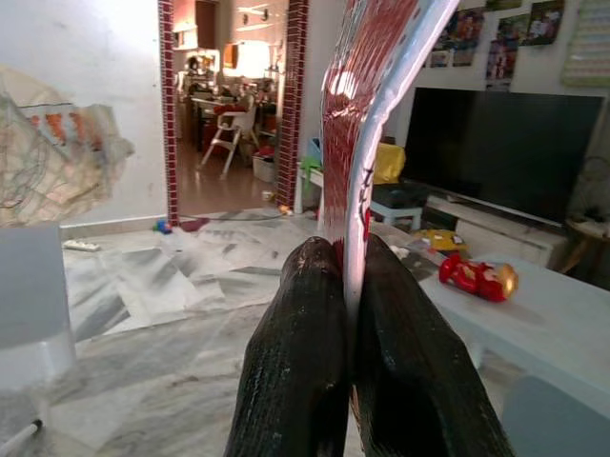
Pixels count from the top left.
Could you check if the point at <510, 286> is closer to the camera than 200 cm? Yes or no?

Yes

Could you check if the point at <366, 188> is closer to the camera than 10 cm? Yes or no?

Yes

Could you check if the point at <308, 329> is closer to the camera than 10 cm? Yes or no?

Yes

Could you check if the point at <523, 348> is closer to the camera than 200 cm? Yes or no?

Yes

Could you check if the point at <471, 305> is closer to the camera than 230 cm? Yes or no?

Yes

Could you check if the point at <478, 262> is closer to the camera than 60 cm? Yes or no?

No

